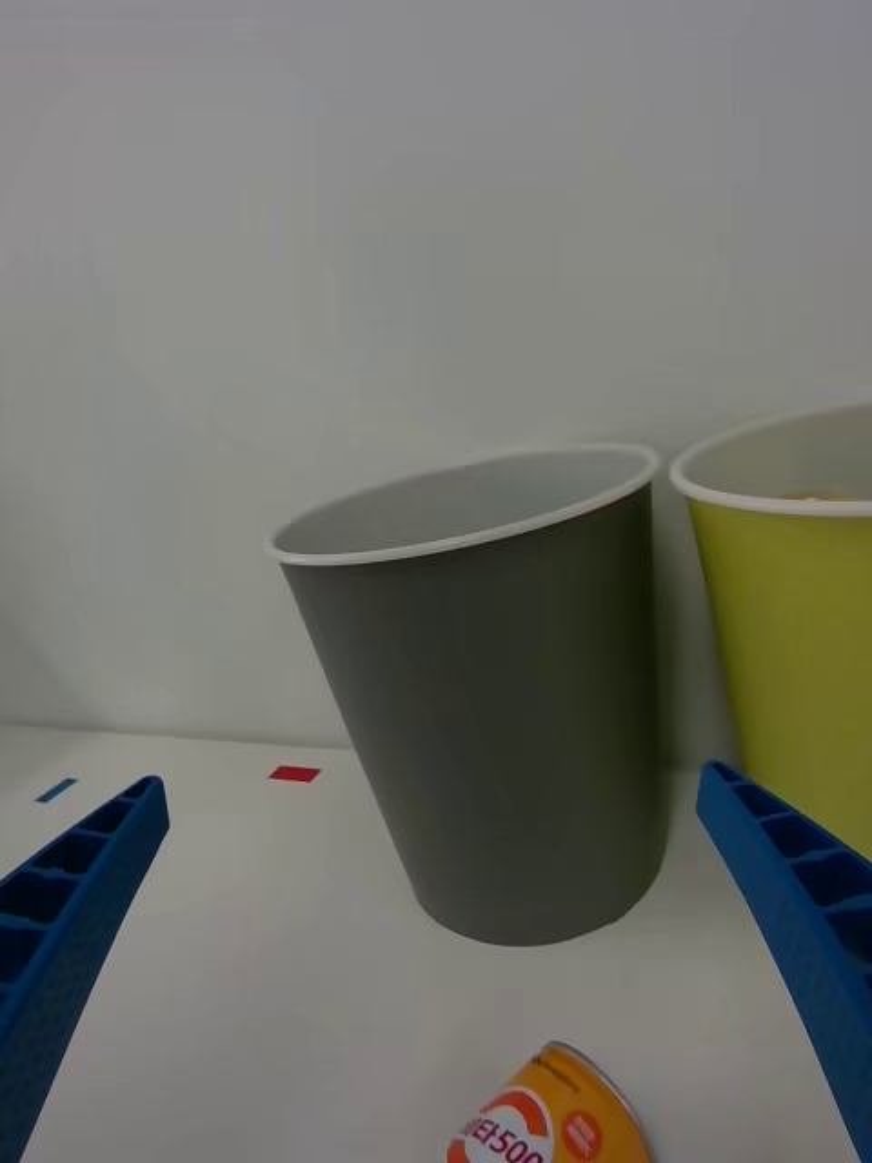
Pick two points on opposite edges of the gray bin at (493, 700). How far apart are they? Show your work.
True span ≈ 28.2 cm
Opposite edges: (457, 468), (551, 942)
Apparent span = √((551 − 457)² + (942 − 468)²) = 483 px
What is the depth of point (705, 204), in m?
0.35
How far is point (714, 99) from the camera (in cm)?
33.7
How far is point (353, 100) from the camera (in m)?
0.41
